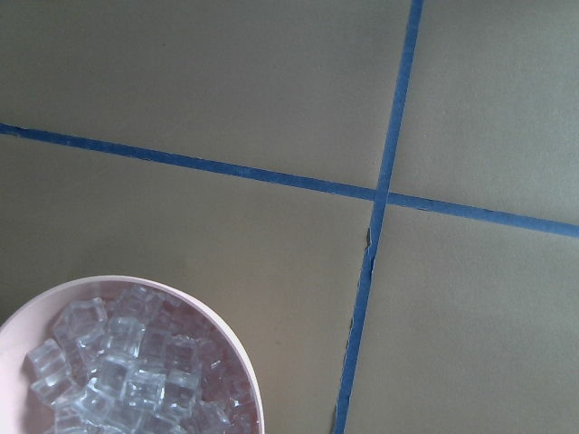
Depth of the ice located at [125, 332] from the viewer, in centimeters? It's 31.0 cm away.
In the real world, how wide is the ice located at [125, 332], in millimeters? Close to 25 mm.
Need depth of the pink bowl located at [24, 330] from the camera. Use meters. The camera is 0.297 m from the pink bowl located at [24, 330].
